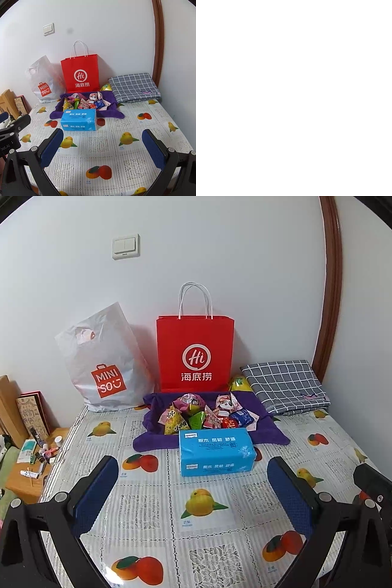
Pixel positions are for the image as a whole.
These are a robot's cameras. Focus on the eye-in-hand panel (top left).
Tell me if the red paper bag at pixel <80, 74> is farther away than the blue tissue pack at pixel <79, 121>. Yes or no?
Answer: yes
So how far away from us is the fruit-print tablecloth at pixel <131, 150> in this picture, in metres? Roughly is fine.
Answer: 0.28 metres
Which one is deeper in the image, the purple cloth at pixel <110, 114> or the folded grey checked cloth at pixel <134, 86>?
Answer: the folded grey checked cloth
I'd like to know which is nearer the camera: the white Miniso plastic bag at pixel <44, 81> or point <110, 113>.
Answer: point <110, 113>
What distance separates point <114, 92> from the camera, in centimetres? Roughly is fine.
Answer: 58 centimetres
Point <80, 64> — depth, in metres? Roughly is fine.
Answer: 0.53 metres
